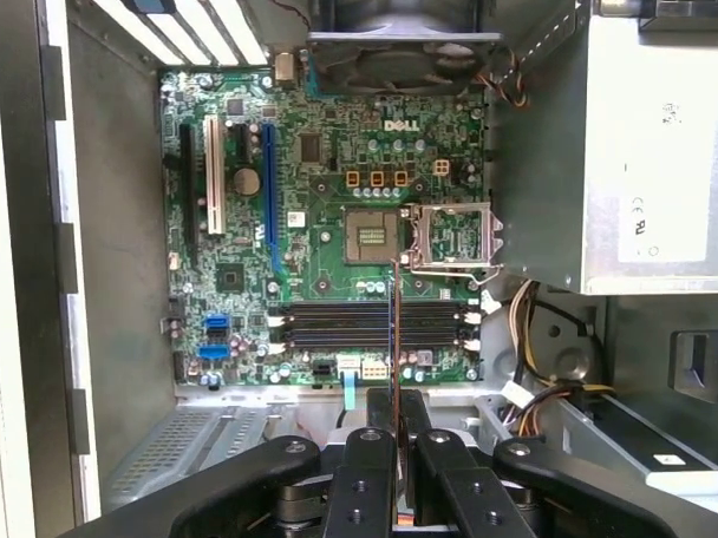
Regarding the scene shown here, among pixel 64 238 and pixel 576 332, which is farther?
pixel 576 332

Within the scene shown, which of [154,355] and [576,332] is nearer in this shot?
[154,355]

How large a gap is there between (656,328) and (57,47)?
381mm

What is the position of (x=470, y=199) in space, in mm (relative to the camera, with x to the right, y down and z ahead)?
(86, -53, 361)

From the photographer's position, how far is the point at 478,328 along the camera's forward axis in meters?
0.36

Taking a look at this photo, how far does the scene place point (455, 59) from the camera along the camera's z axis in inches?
9.64

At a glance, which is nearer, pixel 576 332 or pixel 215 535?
pixel 215 535

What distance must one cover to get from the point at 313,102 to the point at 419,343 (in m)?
0.20

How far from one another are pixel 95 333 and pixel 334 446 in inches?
8.15

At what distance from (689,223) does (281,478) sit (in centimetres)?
22.6

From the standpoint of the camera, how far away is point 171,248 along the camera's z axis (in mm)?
360

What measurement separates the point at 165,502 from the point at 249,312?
286 millimetres

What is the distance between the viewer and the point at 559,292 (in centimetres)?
37.9

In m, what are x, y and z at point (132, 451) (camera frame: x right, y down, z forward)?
(-0.150, 0.121, 0.305)

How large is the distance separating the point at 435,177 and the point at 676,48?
0.564 feet

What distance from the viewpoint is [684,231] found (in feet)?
0.73

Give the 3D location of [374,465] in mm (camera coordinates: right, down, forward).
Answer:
(3, 42, 99)

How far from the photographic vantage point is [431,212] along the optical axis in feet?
1.18

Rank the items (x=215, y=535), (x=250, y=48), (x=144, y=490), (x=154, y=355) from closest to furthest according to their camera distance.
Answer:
(x=215, y=535) < (x=144, y=490) < (x=250, y=48) < (x=154, y=355)

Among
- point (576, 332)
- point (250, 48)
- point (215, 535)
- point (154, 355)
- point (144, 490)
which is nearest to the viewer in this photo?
point (215, 535)

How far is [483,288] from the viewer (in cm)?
37.7

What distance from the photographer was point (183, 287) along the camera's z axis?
1.186 ft

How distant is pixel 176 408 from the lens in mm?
377
